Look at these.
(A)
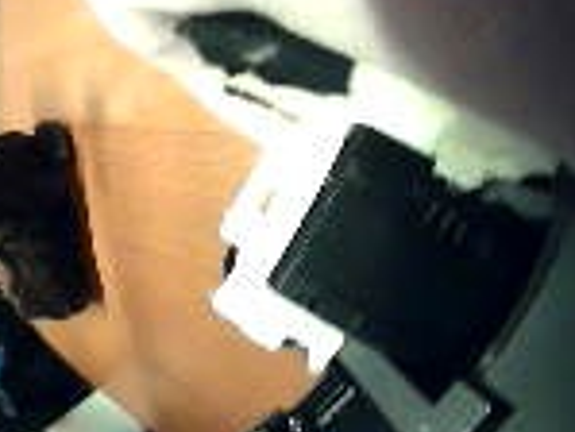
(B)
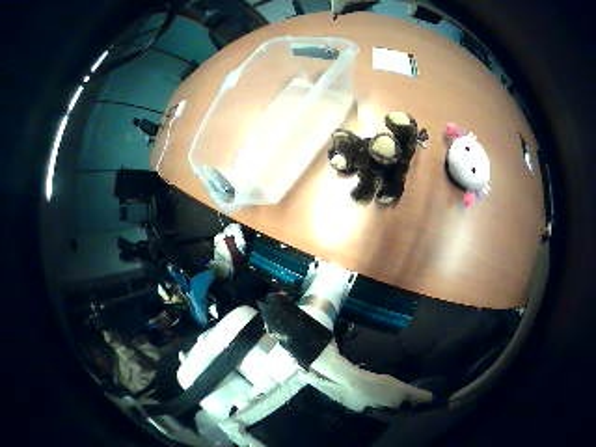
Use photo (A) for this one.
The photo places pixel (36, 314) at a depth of 15.0 cm.
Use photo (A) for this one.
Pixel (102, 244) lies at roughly 16.1 cm from the camera.
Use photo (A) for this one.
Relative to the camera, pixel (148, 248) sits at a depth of 14.5 cm.
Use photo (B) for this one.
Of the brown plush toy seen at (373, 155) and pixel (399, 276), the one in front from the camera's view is the brown plush toy seen at (373, 155).
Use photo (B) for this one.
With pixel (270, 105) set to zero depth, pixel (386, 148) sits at -22.3 cm.
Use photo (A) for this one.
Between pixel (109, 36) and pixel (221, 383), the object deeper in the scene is pixel (221, 383).
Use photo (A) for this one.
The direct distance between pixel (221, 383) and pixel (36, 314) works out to 13.4 cm.
